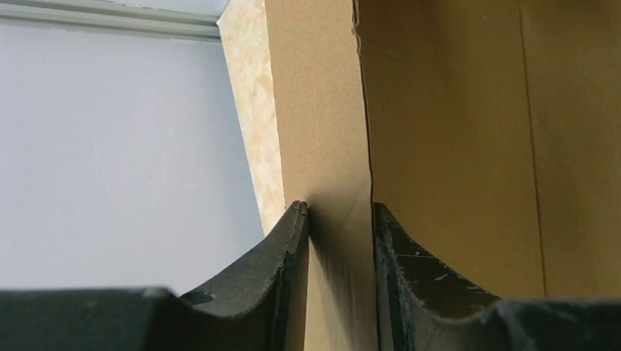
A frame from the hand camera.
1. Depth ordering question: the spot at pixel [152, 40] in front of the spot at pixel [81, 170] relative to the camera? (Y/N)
N
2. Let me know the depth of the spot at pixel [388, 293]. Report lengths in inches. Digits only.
3.9
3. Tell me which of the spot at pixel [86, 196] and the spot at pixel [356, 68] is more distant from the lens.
spot at pixel [86, 196]
